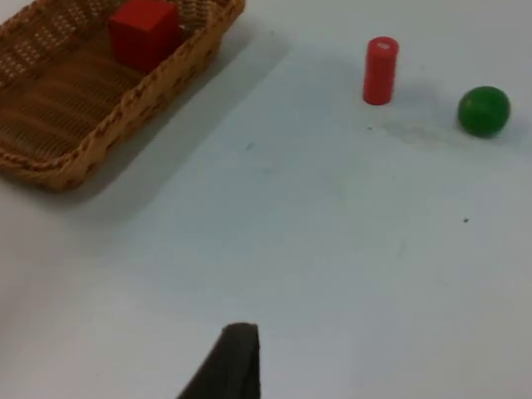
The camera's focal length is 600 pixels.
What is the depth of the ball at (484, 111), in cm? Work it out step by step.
True span ~ 4.3 cm
Edge pixels: (484, 87), (484, 136)
Apparent span = 136 - 87 = 49 px
Distance from the camera = focal length * true span / apparent span = 600 * 4.3 / 49 = 52.7 cm
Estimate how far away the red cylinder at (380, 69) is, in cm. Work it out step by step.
True span ~ 6.5 cm
Edge pixels: (376, 105), (384, 36)
Apparent span = sqrt((384 - 376)**2 + (105 - 36)**2) = 69 px
Distance from the camera = focal length * true span / apparent span = 600 * 6.5 / 69 = 56.5 cm
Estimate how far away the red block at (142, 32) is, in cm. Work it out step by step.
True span ~ 8.1 cm
Edge pixels: (116, 59), (173, 3)
Apparent span = sqrt((173 - 116)**2 + (59 - 3)**2) = 80 px
Distance from the camera = focal length * true span / apparent span = 600 * 8.1 / 80 = 60.8 cm
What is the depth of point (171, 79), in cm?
56.6
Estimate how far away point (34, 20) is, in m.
0.601
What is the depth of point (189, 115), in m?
0.584
